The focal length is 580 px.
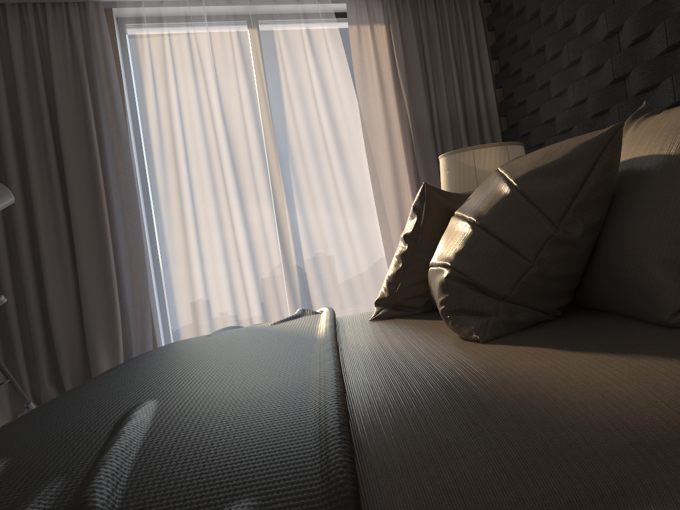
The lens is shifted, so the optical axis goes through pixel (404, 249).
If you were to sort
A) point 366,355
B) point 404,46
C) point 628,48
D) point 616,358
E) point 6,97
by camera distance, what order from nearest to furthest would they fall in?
point 616,358 → point 366,355 → point 628,48 → point 6,97 → point 404,46

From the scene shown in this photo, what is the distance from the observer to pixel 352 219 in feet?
13.0

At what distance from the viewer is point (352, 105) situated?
3946mm

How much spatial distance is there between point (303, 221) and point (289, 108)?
74 cm

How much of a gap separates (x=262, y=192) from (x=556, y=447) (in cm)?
336

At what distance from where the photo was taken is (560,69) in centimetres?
309

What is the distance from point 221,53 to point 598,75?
2.31 metres

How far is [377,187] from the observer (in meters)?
3.94

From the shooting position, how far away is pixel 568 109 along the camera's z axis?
3.00m

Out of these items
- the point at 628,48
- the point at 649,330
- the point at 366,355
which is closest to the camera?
the point at 649,330

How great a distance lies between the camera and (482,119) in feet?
13.6

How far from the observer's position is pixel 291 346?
1344 mm

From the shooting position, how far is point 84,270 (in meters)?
3.30

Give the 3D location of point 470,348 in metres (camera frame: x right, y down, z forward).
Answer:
(0.13, 0.19, 1.11)

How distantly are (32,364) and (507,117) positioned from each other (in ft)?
10.6

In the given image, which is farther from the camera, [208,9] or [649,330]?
[208,9]

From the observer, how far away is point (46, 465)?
75cm

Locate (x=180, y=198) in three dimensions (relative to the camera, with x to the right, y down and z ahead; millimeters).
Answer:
(-1381, -315, 3613)

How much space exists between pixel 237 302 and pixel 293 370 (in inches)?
108

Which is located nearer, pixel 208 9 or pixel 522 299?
pixel 522 299

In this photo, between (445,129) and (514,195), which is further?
(445,129)

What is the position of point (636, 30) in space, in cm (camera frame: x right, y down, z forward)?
(90, -85, 227)

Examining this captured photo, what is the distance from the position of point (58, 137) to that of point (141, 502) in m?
3.42
